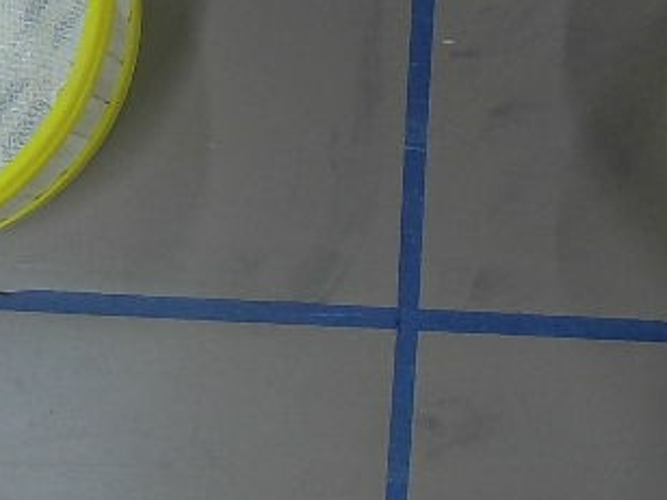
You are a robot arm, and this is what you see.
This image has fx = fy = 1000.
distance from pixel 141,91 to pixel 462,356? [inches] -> About 7.3in.
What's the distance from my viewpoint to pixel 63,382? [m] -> About 0.453m.
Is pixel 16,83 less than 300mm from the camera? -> No.
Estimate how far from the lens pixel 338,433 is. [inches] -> About 17.7in.
